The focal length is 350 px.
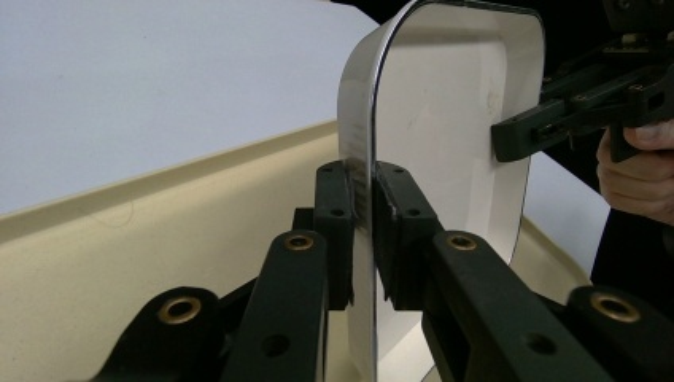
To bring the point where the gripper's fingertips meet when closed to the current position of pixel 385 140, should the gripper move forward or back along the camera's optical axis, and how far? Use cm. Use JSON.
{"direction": "forward", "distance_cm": 2.9}

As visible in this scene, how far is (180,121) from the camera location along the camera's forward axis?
256 millimetres

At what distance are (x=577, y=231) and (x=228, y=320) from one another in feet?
1.395

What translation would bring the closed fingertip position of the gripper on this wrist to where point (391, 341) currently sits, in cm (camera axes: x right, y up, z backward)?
(1.5, -6.1, -4.3)

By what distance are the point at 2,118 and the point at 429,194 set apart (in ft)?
0.817

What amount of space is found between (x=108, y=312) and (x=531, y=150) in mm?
229

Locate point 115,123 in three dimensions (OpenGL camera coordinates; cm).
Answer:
(-15.0, 4.6, -23.2)

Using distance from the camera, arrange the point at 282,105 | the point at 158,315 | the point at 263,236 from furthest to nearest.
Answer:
the point at 282,105
the point at 263,236
the point at 158,315

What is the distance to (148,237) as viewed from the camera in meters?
0.188

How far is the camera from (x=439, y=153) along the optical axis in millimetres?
171

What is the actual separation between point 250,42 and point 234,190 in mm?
212

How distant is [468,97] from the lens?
17.6 centimetres

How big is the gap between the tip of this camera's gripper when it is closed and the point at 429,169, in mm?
68

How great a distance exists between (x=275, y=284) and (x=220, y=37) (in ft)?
1.169

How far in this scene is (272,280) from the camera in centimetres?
6.2

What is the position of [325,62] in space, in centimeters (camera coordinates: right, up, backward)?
(-1.4, 15.2, -40.9)

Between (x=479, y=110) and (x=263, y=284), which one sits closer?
(x=263, y=284)

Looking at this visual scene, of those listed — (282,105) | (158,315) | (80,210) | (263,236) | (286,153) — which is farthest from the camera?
(282,105)

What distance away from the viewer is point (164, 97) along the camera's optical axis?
265mm

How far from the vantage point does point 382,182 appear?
0.098 m

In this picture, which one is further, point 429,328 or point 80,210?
point 80,210

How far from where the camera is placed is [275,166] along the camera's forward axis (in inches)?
10.31

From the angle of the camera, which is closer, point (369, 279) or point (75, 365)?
point (369, 279)

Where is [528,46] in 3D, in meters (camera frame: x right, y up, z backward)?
(0.101, 0.076, -0.181)

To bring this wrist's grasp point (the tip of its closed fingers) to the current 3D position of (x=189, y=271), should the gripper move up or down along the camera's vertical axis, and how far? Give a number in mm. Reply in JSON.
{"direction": "down", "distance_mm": 36}

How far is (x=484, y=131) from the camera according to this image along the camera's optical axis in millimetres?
190

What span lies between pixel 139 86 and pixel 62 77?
47 mm
